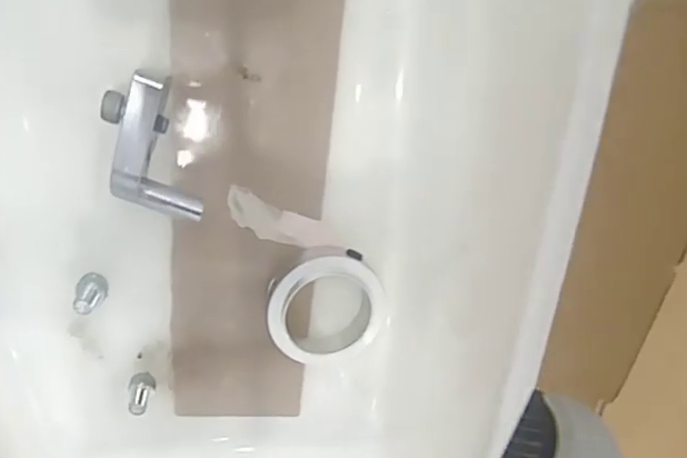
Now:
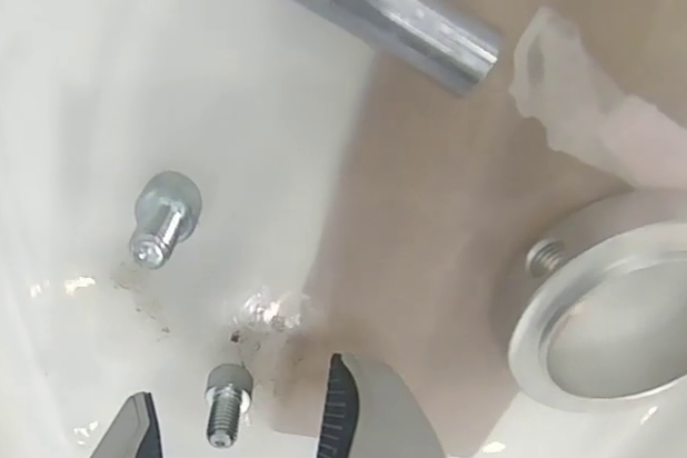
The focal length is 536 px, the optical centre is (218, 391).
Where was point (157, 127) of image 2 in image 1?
[80, 253]
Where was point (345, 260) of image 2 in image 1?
[184, 304]
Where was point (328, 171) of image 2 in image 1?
[163, 262]
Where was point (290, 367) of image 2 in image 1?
[173, 369]
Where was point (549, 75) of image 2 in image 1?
[245, 209]
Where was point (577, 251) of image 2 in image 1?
[285, 281]
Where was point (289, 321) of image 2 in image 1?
[166, 342]
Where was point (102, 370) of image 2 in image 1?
[69, 388]
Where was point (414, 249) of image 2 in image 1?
[215, 293]
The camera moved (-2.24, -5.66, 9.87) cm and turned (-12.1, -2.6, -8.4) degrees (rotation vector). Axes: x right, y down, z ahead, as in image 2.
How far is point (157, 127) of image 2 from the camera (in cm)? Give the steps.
Same point in image 1: (80, 253)
Lens distortion: small
With the camera's turn undone = (80, 253) rotated by (12.1, 2.6, 8.4) degrees = (127, 107)
Disparity in x = 127 − 157 = -30 px
Pixels from centre = 127 − 218 = -91 px
Depth = (focal length × move right − pixels from centre × move ahead) / disparity = (536 × (-2.24) − (-91) × 9.87) / (-30) = (-1200.64 − (-898.17)) / (-30) = -302.47 / (-30) = 10.1 cm
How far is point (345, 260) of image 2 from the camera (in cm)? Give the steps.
Same point in image 1: (184, 304)
Lens distortion: small
With the camera's turn undone = (184, 304) rotated by (12.1, 2.6, 8.4) degrees = (230, 180)
Disparity in x = 230 − 345 = -115 px
Pixels from centre = 230 − 218 = 12 px
Depth = (focal length × move right − pixels from centre × move ahead) / disparity = (536 × (-2.24) − 12 × 9.87) / (-115) = (-1200.64 − 118.44) / (-115) = -1319.08 / (-115) = 11.5 cm
